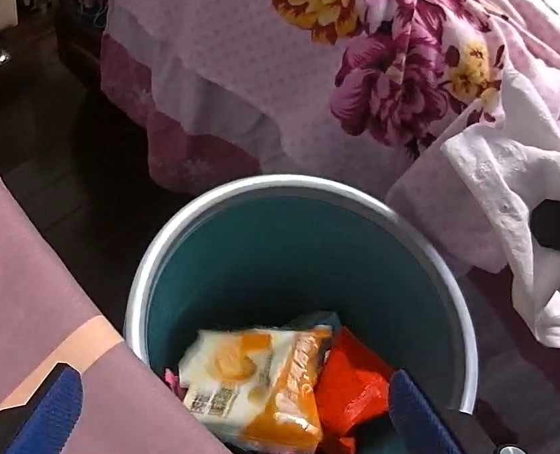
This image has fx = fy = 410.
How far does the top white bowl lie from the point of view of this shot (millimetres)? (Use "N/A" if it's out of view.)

N/A

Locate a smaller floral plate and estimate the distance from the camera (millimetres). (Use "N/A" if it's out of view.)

N/A

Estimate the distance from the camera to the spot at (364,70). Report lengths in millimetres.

302

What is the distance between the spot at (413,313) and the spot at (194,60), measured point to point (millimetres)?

326

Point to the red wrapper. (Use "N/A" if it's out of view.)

(352,395)

